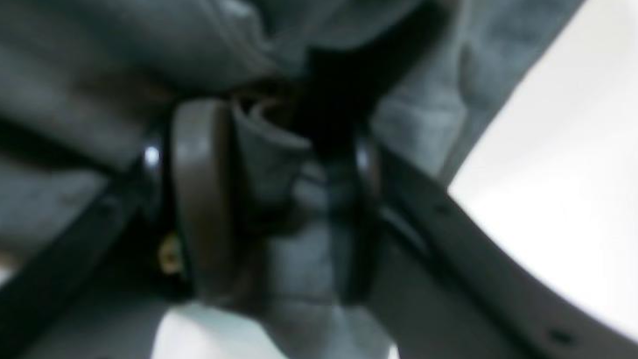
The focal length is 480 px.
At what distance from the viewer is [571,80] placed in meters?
0.131

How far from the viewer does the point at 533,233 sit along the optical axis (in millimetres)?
134

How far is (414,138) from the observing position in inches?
4.11

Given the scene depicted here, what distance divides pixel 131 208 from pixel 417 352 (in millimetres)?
53

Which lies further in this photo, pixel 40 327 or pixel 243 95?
pixel 243 95

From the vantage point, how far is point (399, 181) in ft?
0.287

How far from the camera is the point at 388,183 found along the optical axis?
0.087 m

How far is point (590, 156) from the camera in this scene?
134mm

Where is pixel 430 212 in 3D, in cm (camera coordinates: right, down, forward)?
(1.8, 0.5, 8.0)

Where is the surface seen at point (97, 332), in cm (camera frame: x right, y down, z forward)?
(-3.2, 2.2, 6.7)

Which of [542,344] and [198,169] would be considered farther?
[198,169]

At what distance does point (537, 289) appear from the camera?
2.58 inches

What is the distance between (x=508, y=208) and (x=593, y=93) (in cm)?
3.8

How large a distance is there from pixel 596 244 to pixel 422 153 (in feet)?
0.218

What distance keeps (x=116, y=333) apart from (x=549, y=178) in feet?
0.370

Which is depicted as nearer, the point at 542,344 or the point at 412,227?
the point at 542,344

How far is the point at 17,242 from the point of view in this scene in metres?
0.106

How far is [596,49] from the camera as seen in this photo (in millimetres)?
131

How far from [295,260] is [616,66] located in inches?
3.95

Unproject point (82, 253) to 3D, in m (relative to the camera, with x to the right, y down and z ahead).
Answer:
(-0.036, 0.011, 0.069)

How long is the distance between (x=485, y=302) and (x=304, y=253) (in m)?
0.045
